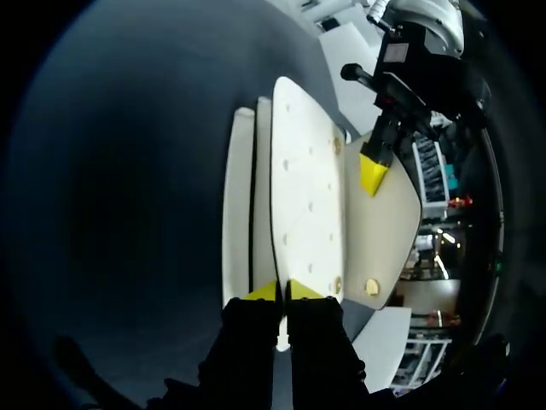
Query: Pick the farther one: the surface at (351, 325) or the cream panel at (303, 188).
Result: surface at (351, 325)
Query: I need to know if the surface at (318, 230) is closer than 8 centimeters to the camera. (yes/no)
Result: no
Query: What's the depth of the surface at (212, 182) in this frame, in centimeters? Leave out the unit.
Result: 13.1
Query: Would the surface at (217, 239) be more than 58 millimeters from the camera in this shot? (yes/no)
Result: yes
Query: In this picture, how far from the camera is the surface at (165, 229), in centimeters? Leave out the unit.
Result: 10.1
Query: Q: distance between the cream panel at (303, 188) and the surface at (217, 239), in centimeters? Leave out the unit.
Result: 7.6
